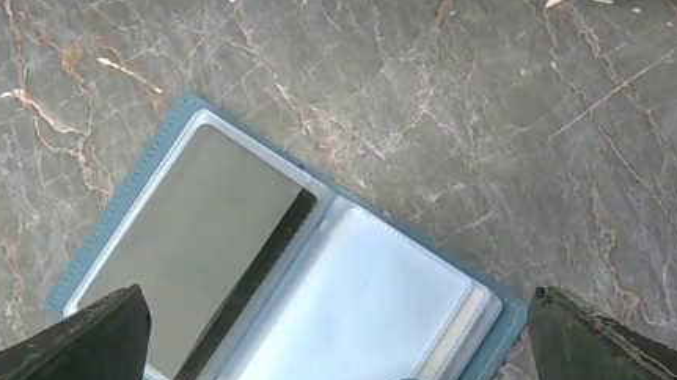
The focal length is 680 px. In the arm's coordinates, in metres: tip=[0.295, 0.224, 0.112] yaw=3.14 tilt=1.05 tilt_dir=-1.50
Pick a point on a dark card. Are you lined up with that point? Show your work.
Dark card: at (208, 247)
Going straight down, the gripper lands at: (373, 314)
Gap right in the picture ≈ -0.062 m
Gap up in the picture ≈ 0.025 m
Picture right, in the arm's axes = (cos(yaw), sin(yaw)) = (cos(3.14), sin(3.14)) = (-1.000, 0.002)
Picture up, in the arm's axes = (-sin(yaw), cos(yaw)) = (-0.002, -1.000)
Move = gap right · picture right + gap up · picture up = -0.062 · (-1.000, 0.002) + 0.025 · (-0.002, -1.000) = (0.062, -0.025) m
New position = tip + move = (0.295, 0.224) + (0.062, -0.025) = (0.357, 0.199) m
Distance to move = √(0.062² + (-0.025)²) = 0.067 m
Lined up (within 0.02 m)? 0.067 ≥ 0.02, so no
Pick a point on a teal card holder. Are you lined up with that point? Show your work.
Teal card holder: at (310, 333)
Going straight down, the gripper lands at: (373, 314)
Gap right in the picture ≈ -0.023 m
Gap up in the picture ≈ -0.007 m
Picture right, in the arm's axes = (cos(yaw), sin(yaw)) = (cos(3.14), sin(3.14)) = (-1.000, 0.002)
Picture up, in the arm's axes = (-sin(yaw), cos(yaw)) = (-0.002, -1.000)
Move = gap right · picture right + gap up · picture up = -0.023 · (-1.000, 0.002) + (-0.007) · (-0.002, -1.000) = (0.023, 0.007) m
New position = tip + move = (0.295, 0.224) + (0.023, 0.007) = (0.318, 0.231) m
Distance to move = √(0.023² + 0.007²) = 0.024 m
Lined up (within 0.02 m)? 0.024 ≥ 0.02, so no
